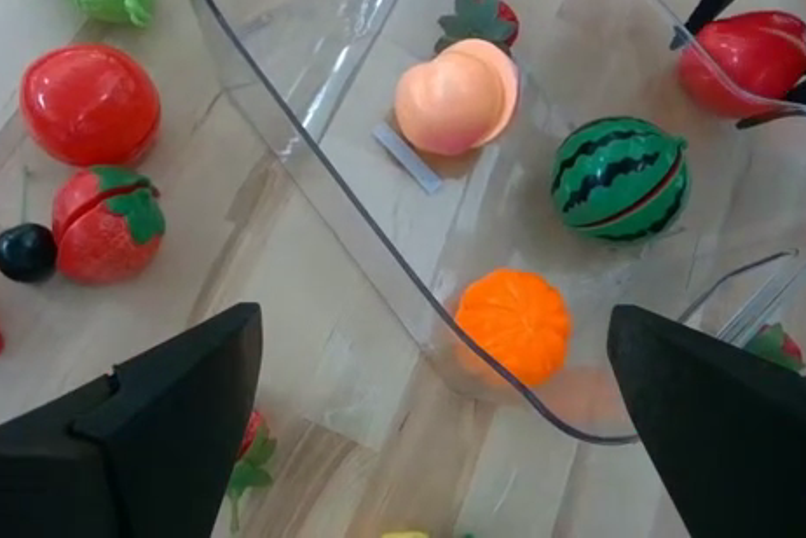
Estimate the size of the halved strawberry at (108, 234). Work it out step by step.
Actual size ≈ 4.7 cm
Edges: (108, 166), (108, 283)
Apparent size = 283 - 166 = 117 px
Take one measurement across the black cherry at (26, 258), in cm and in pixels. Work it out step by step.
Actual size ≈ 2.3 cm
Edges: (17, 226), (33, 281)
Apparent size = sqrt((33 - 17)^2 + (281 - 226)^2) = 57 px
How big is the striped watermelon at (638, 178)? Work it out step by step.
Actual size ≈ 5.9 cm
Edges: (552, 178), (689, 178)
Apparent size = 689 - 552 = 137 px
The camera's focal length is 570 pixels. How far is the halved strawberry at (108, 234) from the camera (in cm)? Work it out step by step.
Distance = focal length * actual size / apparent size = 570 * 4.7 / 117 = 22.9 cm
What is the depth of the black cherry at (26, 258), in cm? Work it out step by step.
Distance = focal length * actual size / apparent size = 570 * 2.3 / 57 = 23.0 cm
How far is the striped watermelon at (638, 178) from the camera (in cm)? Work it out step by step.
Distance = focal length * actual size / apparent size = 570 * 5.9 / 137 = 24.5 cm
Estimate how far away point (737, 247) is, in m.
0.32
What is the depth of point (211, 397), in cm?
8.2
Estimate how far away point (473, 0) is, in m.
0.29
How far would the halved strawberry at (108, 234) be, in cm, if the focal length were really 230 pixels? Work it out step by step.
Distance = focal length * actual size / apparent size = 230 * 4.7 / 117 = 9.2 cm
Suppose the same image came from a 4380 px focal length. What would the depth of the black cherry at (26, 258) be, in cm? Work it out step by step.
Distance = focal length * actual size / apparent size = 4380 * 2.3 / 57 = 176.7 cm
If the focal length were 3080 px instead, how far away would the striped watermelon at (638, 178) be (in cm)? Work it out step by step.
Distance = focal length * actual size / apparent size = 3080 * 5.9 / 137 = 132.6 cm
